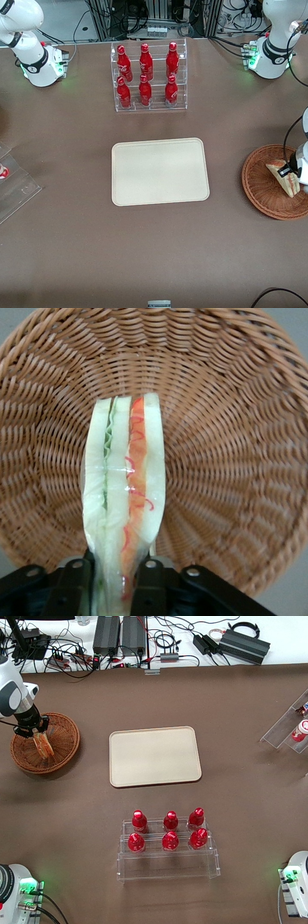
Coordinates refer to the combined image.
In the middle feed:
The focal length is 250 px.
Query: camera distance: the round reddish-brown wicker basket at pixel x=241, y=443 less than the sandwich at pixel x=124, y=494? Return a boolean.
Result: false
Query: Tell me the distance between pixel x=54, y=363 and the round reddish-brown wicker basket at pixel x=241, y=443. Report lengths in m. A rough figure will do.
Result: Roughly 0.18m in a straight line.
Query: Please tell me the depth of pixel x=235, y=482 as seen from the camera. Report lengths in m. A rough figure will do.
Result: About 0.24m.
Query: What's the distance to pixel x=229, y=445 from the camera position? Report lengths in m. A rough figure will do.
Result: The camera is 0.23m from pixel x=229, y=445.
Query: Please determine how far apart the sandwich at pixel x=124, y=494 and pixel x=229, y=445 are. Report lengths in m. A rough figure will do.
Result: Just about 0.13m.
Query: Nearer to camera: pixel x=54, y=463, or pixel x=133, y=554?
Result: Pixel x=133, y=554 is nearer.
Query: From the camera, how far is pixel x=274, y=480? Report lengths in m. A rough figure will do.
Result: Depth: 0.23m.
